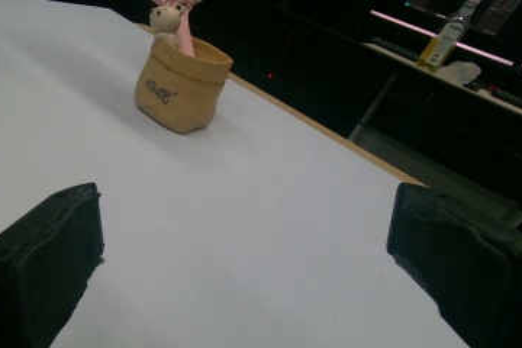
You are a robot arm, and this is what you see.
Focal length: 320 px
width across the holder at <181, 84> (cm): 7.7
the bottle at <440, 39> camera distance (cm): 106.5
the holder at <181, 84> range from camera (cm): 28.8
